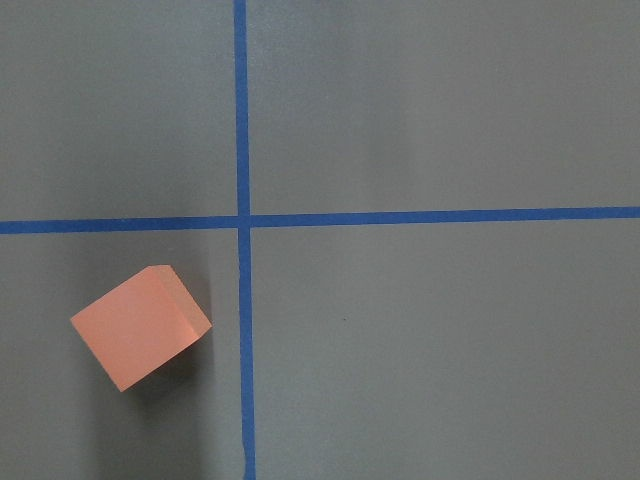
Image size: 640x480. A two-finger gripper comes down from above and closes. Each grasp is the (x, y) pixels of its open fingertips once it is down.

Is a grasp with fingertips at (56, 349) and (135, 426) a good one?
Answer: No

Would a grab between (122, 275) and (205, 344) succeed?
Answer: Yes

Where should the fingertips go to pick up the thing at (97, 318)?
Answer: [[121, 277], [182, 360]]

